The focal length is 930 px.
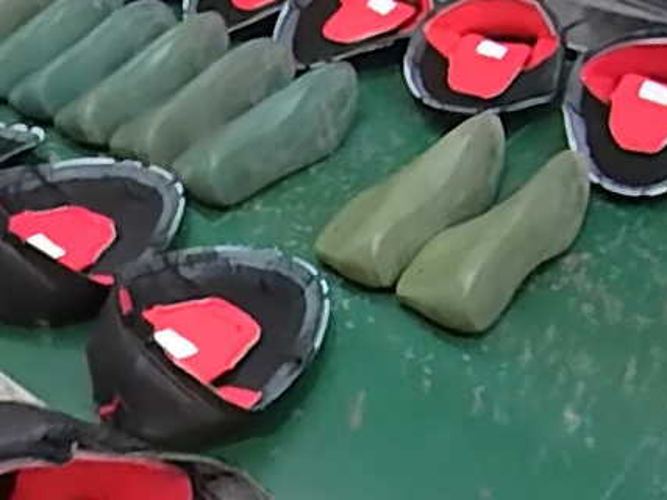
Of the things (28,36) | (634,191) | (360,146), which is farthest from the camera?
(28,36)

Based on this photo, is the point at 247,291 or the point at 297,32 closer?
the point at 247,291

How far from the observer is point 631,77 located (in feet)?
3.58

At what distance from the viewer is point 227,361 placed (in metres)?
0.77

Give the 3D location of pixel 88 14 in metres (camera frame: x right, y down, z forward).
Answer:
(-0.323, -0.309, 1.221)

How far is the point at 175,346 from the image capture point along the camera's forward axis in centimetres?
76.3

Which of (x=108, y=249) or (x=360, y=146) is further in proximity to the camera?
(x=360, y=146)

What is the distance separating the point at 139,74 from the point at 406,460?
619mm

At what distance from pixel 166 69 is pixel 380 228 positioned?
39.9cm

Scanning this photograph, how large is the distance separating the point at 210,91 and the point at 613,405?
553mm

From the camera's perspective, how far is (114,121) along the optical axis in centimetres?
108.0

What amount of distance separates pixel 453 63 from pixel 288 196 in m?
0.33

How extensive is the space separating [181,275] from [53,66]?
0.46 m

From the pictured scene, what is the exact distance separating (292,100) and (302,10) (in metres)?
0.30

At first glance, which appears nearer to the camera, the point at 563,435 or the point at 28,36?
the point at 563,435

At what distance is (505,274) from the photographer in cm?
83.7

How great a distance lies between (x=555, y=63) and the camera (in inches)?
44.82

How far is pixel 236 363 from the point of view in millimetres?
776

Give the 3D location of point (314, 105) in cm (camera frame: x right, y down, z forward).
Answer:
(-2.1, -16.1, 103.5)

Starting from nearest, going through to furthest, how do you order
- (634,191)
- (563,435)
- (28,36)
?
(563,435)
(634,191)
(28,36)

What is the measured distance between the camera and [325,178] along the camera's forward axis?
3.424 ft

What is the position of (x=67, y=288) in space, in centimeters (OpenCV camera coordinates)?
(-24.1, 3.5, 84.2)

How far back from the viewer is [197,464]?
13.51 inches
